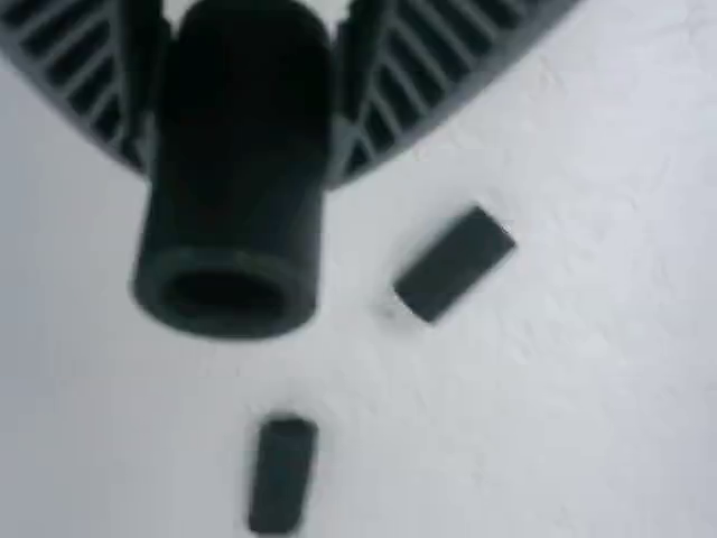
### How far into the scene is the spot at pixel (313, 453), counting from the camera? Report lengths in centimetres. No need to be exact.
In this image, the depth of the spot at pixel (313, 453) is roughly 27 cm.

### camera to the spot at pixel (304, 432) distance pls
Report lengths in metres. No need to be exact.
The spot at pixel (304, 432) lies at roughly 0.27 m from the camera.

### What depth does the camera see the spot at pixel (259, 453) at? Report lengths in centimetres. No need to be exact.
From where the picture was taken, the spot at pixel (259, 453) is about 27 cm away.

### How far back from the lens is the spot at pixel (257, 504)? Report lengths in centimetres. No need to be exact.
From where the picture was taken, the spot at pixel (257, 504) is about 27 cm away.

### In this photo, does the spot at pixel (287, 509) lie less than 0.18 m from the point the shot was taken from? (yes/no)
No

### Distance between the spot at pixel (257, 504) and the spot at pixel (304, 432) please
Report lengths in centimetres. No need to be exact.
distance from the spot at pixel (257, 504) to the spot at pixel (304, 432) is roughly 4 cm

